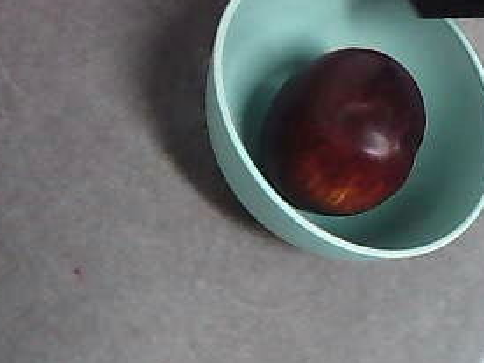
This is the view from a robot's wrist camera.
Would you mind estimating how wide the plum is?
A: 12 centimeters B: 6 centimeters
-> B
